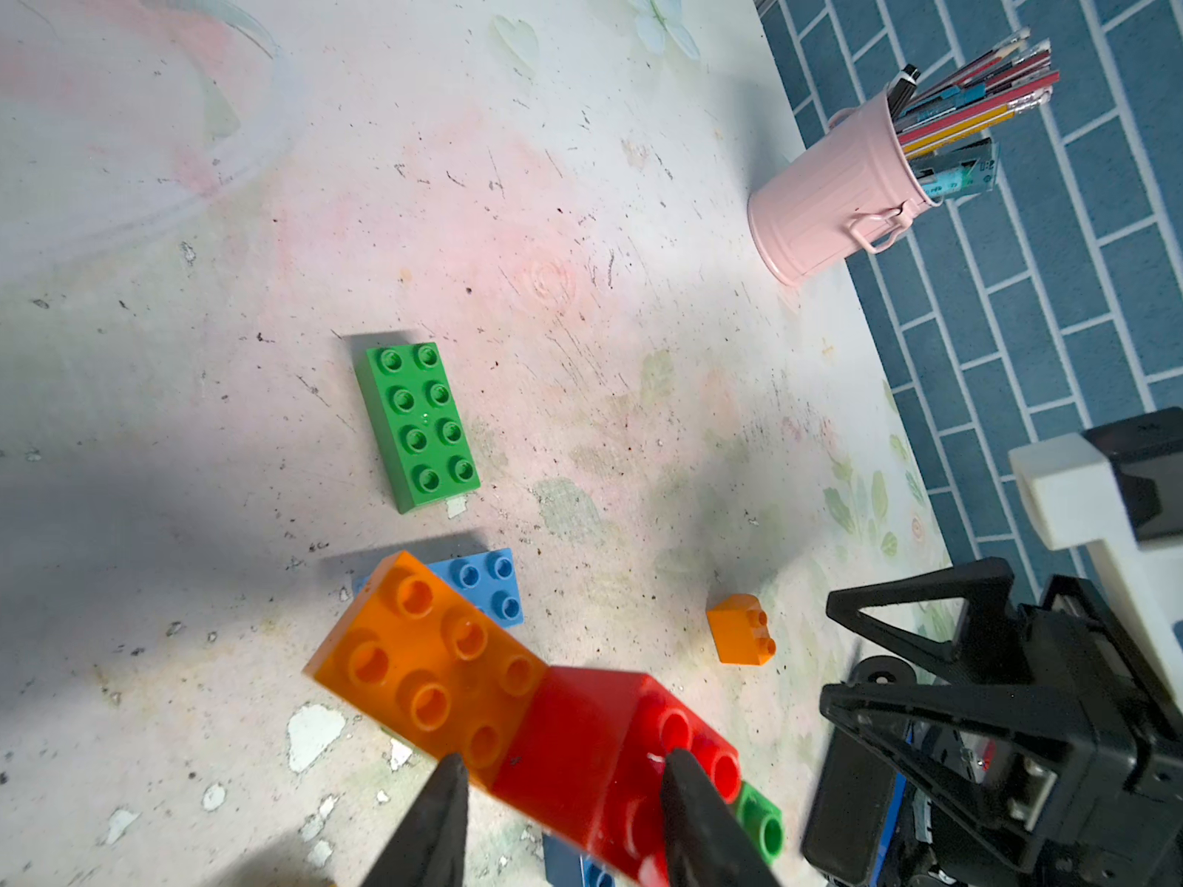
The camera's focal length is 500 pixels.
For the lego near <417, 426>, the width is 3.5 cm.
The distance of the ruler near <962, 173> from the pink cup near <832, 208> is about 9.4 cm.
